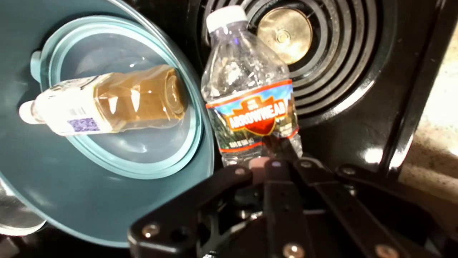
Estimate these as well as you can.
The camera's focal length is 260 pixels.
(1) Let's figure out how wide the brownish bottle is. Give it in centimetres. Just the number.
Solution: 6.3
